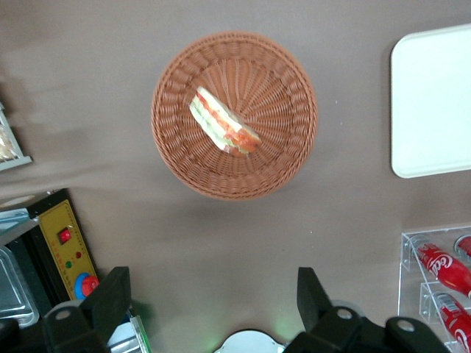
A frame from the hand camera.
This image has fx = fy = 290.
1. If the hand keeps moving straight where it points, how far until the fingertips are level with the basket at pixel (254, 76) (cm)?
39.0 cm from the fingertips.
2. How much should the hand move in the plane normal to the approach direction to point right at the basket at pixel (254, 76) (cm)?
Move the gripper 4.5 cm to the right and 17.9 cm up.
